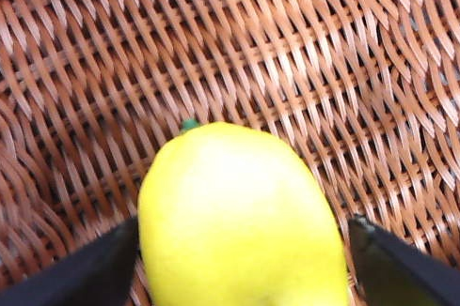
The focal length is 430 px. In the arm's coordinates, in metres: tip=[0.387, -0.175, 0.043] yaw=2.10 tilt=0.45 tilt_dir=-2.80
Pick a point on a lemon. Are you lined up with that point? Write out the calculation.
Lemon: at (244, 246)
Spot straight below the gripper: (244, 229)
Error right in the image ≈ -0.003 m
Error up in the image ≈ -0.001 m
Image right, in the arm's axes = (cos(yaw), sin(yaw)) = (cos(2.10), sin(2.10)) = (-0.505, 0.863)
Image up, in the arm's axes = (-sin(yaw), cos(yaw)) = (-0.863, -0.505)
Move = error right × image right + error up × image up = -0.003 × (-0.505, 0.863) + (-0.001) × (-0.863, -0.505) = (0.002, -0.002) m
Goal = tip + move = (0.387, -0.175) + (0.002, -0.002) = (0.389, -0.177) m
Distance to move = √(0.002² + (-0.002)²) = 0.003 m
Lined up (within 0.02 m)? 0.003 < 0.02, so yes
